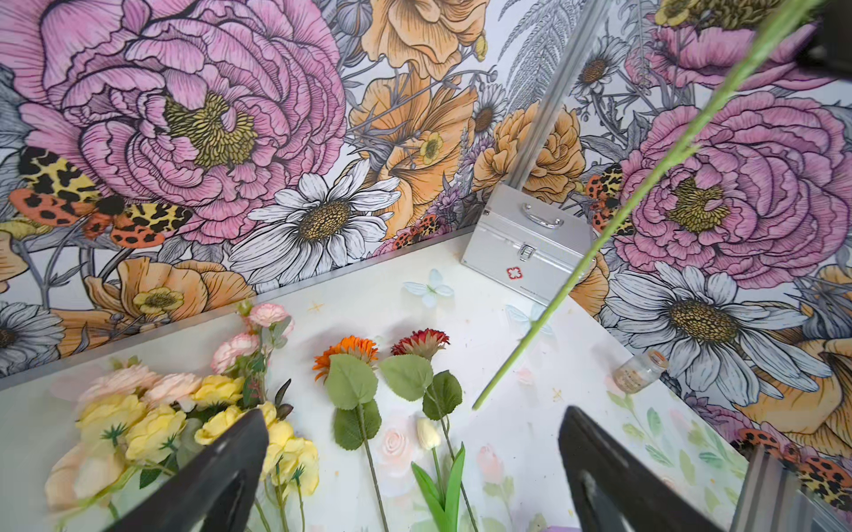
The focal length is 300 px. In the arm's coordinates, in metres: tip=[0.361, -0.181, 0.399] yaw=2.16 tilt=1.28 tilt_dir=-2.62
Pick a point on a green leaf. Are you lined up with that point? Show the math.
Green leaf: pixel (406, 370)
Going straight down, the gripper lands: below the picture
Error right in the picture ≈ 0.068 m
Error up in the picture ≈ 0.208 m
Picture right, in the arm's axes = (cos(yaw), sin(yaw)) = (cos(2.16), sin(2.16)) = (-0.556, 0.831)
Picture up, in the arm's axes = (-sin(yaw), cos(yaw)) = (-0.831, -0.556)
Move = error right × picture right + error up × picture up = 0.068 × (-0.556, 0.831) + 0.208 × (-0.831, -0.556) = (-0.211, -0.059) m
Goal = tip + move = (0.361, -0.181) + (-0.211, -0.059) = (0.150, -0.240) m
Distance to move = √((-0.211)² + (-0.059)²) = 0.219 m
Lined up (within 0.02 m)? 0.219 ≥ 0.02, so no
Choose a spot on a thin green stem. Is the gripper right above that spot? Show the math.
Thin green stem: pixel (359, 407)
Going straight down, the gripper lands: below the picture
Error right in the picture ≈ -0.003 m
Error up in the picture ≈ 0.144 m
Picture right, in the arm's axes = (cos(yaw), sin(yaw)) = (cos(2.16), sin(2.16)) = (-0.556, 0.831)
Picture up, in the arm's axes = (-sin(yaw), cos(yaw)) = (-0.831, -0.556)
Move = error right × picture right + error up × picture up = -0.003 × (-0.556, 0.831) + 0.144 × (-0.831, -0.556) = (-0.118, -0.083) m
Goal = tip + move = (0.361, -0.181) + (-0.118, -0.083) = (0.243, -0.264) m
Distance to move = √((-0.118)² + (-0.083)²) = 0.144 m
Lined up (within 0.02 m)? 0.144 ≥ 0.02, so no
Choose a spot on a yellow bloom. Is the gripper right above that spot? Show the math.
Yellow bloom: pixel (149, 436)
Going straight down, the gripper lands: below the picture
Error right in the picture ≈ -0.231 m
Error up in the picture ≈ 0.076 m
Picture right, in the arm's axes = (cos(yaw), sin(yaw)) = (cos(2.16), sin(2.16)) = (-0.556, 0.831)
Picture up, in the arm's axes = (-sin(yaw), cos(yaw)) = (-0.831, -0.556)
Move = error right × picture right + error up × picture up = -0.231 × (-0.556, 0.831) + 0.076 × (-0.831, -0.556) = (0.065, -0.234) m
Goal = tip + move = (0.361, -0.181) + (0.065, -0.234) = (0.426, -0.415) m
Distance to move = √(0.065² + (-0.234)²) = 0.243 m
Lined up (within 0.02 m)? 0.243 ≥ 0.02, so no
